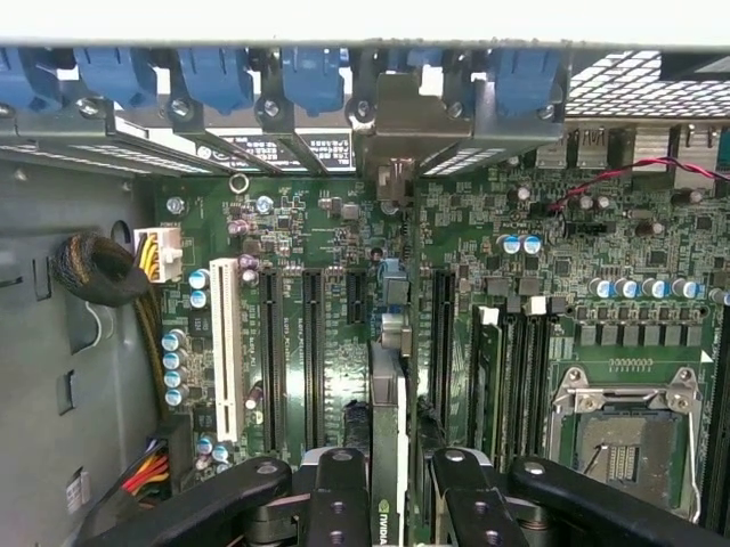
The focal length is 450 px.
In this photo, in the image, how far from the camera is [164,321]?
216mm

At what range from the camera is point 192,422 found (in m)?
0.22

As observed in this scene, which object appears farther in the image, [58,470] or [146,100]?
[58,470]

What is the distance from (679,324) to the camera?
21.7 centimetres

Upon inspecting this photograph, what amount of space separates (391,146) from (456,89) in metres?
0.02

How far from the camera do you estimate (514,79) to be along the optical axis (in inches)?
3.44

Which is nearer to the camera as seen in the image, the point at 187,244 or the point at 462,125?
the point at 462,125

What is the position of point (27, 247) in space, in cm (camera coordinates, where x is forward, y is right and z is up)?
(14.1, -10.7, 1.0)

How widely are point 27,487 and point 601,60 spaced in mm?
208

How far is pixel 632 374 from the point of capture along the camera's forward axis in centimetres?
22.1

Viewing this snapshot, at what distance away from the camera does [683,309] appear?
21.6cm

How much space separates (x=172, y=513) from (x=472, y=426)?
6.60 inches

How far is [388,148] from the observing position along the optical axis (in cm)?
11.9

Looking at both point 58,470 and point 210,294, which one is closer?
point 58,470

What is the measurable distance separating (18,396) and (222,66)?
0.12 m

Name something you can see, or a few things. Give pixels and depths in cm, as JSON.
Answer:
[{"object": "green motherboard", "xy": [308, 228], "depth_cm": 21.1}, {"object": "gpu", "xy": [387, 399], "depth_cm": 13.4}, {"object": "open CPU socket", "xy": [621, 438], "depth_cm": 22.5}]

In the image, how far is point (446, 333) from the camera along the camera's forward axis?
0.707 ft

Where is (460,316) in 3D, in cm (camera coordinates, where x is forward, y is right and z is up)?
(21.7, 4.6, -1.8)
